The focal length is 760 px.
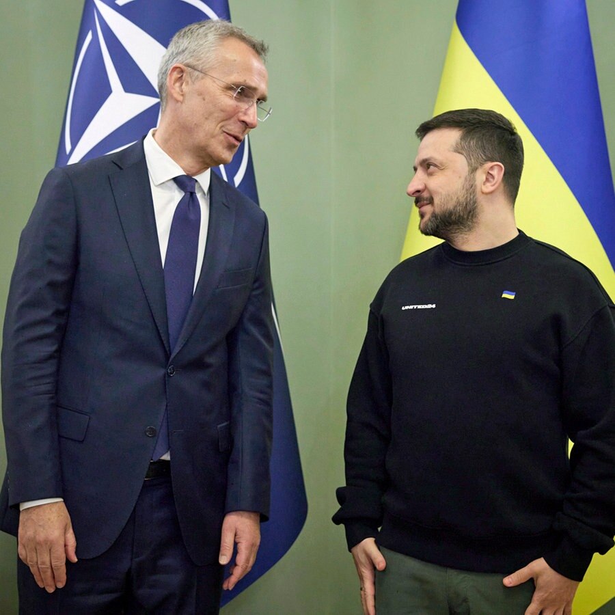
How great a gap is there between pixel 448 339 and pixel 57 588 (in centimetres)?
92

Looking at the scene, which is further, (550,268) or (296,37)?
(296,37)

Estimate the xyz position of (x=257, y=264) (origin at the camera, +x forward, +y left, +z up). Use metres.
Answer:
(1.69, 0.11, 0.10)

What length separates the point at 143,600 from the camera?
1480 millimetres

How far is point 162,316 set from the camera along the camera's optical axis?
1.48 meters

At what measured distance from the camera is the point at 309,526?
2.83 meters

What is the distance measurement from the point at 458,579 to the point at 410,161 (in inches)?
62.6

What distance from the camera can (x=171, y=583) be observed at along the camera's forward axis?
1.50 meters

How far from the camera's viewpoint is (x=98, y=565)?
145 centimetres

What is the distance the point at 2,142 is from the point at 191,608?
1.52m

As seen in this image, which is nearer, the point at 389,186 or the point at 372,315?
the point at 372,315

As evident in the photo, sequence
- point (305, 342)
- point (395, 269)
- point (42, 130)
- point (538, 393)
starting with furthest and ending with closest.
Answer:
1. point (305, 342)
2. point (42, 130)
3. point (395, 269)
4. point (538, 393)

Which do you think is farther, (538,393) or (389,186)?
(389,186)

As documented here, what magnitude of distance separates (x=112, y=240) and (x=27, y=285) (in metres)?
0.18

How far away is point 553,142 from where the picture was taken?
2.08m

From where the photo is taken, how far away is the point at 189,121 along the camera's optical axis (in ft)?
5.33

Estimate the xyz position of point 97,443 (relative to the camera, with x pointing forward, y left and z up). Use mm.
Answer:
(1451, 403, -260)

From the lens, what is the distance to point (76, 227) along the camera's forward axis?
147cm

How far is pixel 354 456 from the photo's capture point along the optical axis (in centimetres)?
172

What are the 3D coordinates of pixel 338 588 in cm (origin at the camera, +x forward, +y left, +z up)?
(284, -12, -106)

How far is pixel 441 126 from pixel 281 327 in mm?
1208

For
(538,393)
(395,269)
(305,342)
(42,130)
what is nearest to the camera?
(538,393)

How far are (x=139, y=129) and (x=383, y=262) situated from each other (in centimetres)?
107
